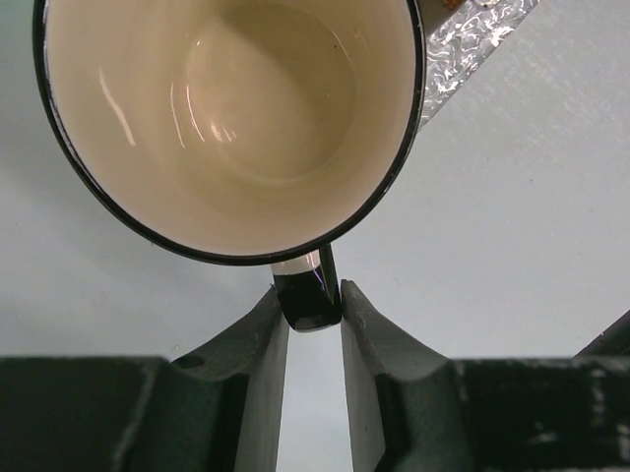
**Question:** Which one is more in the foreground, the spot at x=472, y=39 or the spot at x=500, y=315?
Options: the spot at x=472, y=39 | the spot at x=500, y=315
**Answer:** the spot at x=472, y=39

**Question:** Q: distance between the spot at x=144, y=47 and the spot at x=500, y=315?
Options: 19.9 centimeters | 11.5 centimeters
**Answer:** 19.9 centimeters

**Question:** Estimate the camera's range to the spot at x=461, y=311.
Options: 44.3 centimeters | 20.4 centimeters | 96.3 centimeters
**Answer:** 20.4 centimeters

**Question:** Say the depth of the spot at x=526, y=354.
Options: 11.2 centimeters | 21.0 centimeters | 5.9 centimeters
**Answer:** 21.0 centimeters

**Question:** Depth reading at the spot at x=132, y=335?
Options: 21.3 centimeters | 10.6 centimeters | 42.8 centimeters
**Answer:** 21.3 centimeters

